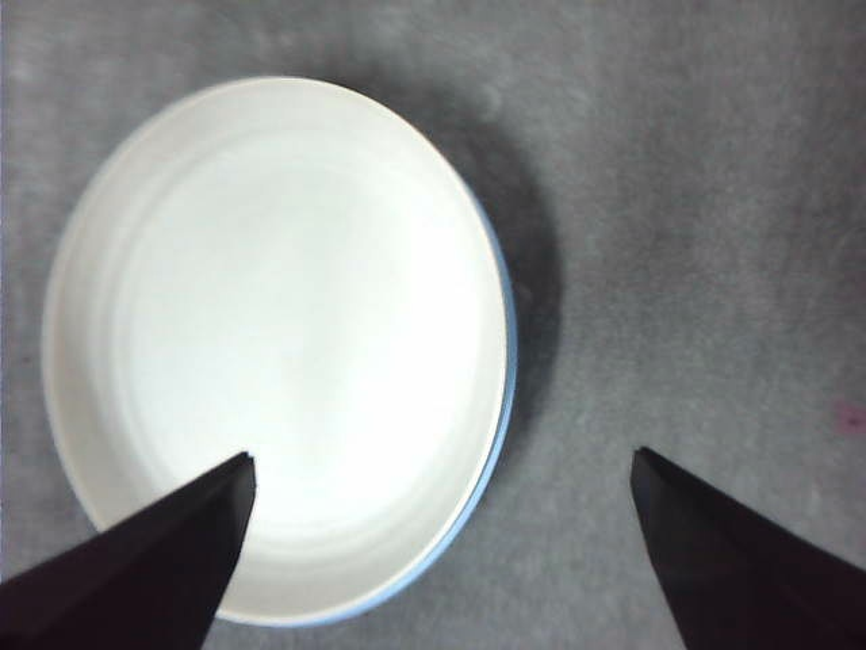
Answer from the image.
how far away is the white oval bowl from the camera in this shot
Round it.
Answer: 27 centimetres
